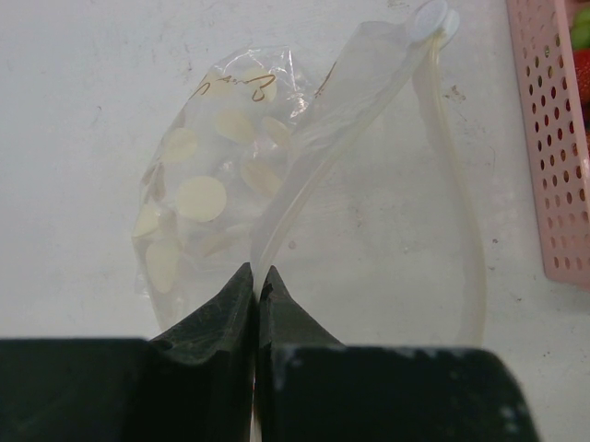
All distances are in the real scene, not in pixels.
The estimated distance from pixel [407, 129] to pixel [239, 29] is 0.180 metres.
The estimated distance from pixel [587, 241] to pixel [543, 152] is 0.083 metres.
The estimated distance from pixel [450, 35] to pixel [521, 181] is 0.137 metres.
